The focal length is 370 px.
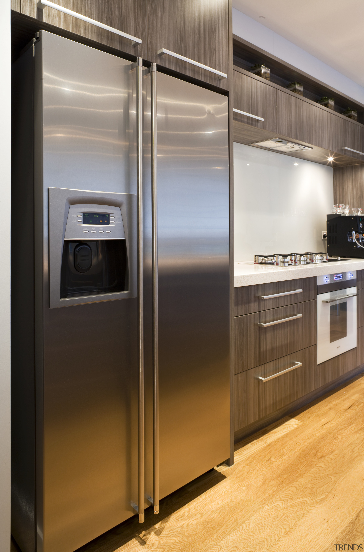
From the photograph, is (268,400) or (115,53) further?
(268,400)

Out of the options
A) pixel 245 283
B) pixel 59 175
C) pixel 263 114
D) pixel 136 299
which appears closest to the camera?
pixel 59 175

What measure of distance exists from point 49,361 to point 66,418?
209 mm

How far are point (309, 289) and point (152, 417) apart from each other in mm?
1480

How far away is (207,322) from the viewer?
167cm

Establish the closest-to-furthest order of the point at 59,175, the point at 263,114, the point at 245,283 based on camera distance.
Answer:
the point at 59,175 → the point at 245,283 → the point at 263,114

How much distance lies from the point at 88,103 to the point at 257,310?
1.36 metres

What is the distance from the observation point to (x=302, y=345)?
2.44m

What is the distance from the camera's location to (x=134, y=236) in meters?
1.36

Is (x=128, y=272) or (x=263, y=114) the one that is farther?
(x=263, y=114)

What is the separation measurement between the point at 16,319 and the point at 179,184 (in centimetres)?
81

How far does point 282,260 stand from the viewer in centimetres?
268

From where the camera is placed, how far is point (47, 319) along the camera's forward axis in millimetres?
1163

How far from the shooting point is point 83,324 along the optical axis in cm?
125

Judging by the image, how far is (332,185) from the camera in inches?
155

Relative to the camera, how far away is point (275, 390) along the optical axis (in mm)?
2232

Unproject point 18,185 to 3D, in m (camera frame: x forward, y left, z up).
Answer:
(1.27, 0.56, 0.31)

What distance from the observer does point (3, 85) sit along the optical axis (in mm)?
1061

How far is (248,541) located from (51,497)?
2.59 ft

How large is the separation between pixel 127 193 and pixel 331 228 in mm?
2872

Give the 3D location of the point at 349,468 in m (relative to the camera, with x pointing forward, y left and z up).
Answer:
(1.91, -0.87, -0.99)

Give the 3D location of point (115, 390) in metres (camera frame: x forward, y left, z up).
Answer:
(1.35, 0.24, -0.42)
